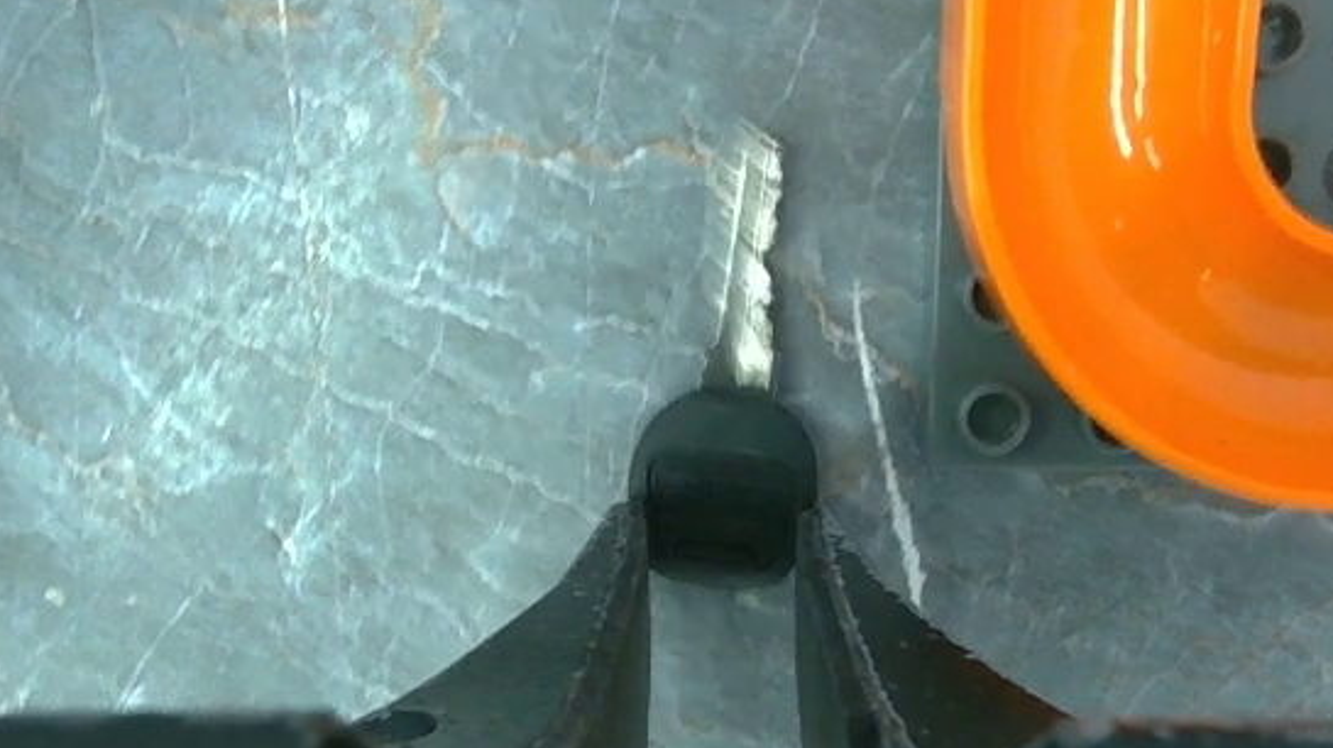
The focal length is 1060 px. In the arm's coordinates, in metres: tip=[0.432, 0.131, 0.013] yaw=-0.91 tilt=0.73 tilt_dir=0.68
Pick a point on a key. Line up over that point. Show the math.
Key: pixel (730, 455)
Spot straight below the gripper: (727, 523)
Gap right in the image: about 0.000 m
Gap up in the image: about 0.010 m
Image right, in the arm's axes = (cos(yaw), sin(yaw)) = (cos(-0.91), sin(-0.91)) = (0.614, -0.790)
Image up, in the arm's axes = (-sin(yaw), cos(yaw)) = (0.790, 0.614)
Move = gap right * image right + gap up * image up = 0.000 * (0.614, -0.790) + 0.010 * (0.790, 0.614) = (0.008, 0.006) m
Goal = tip + move = (0.432, 0.131) + (0.008, 0.006) = (0.440, 0.137) m
Distance to move = sqrt(0.008^2 + 0.006^2) = 0.010 m
Lined up to begin with (within 0.02 m)? 0.010 < 0.02, so yes
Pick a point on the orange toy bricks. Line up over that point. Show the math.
Orange toy bricks: pixel (1175, 182)
Spot straight below the gripper: (727, 523)
Gap right in the image: about 0.051 m
Gap up in the image: about 0.046 m
Image right, in the arm's axes = (cos(yaw), sin(yaw)) = (cos(-0.91), sin(-0.91)) = (0.614, -0.790)
Image up, in the arm's axes = (-sin(yaw), cos(yaw)) = (0.790, 0.614)
Move = gap right * image right + gap up * image up = 0.051 * (0.614, -0.790) + 0.046 * (0.790, 0.614) = (0.068, -0.012) m
Goal = tip + move = (0.432, 0.131) + (0.068, -0.012) = (0.500, 0.119) m
Distance to move = sqrt(0.068^2 + (-0.012)^2) = 0.069 m
Lined up to begin with (within 0.02 m)? 0.069 >= 0.02, so no
